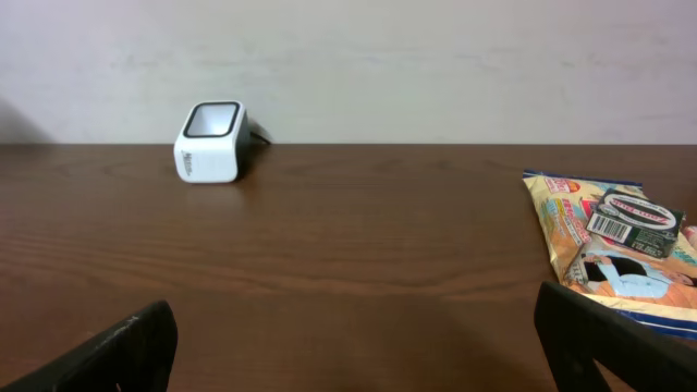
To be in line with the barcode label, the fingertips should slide 23.7 cm to the right.
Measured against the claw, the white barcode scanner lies left.
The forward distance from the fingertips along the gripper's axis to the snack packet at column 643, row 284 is 15.3 cm.
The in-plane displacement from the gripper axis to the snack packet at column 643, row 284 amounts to 23.6 cm to the right and 10.9 cm down.
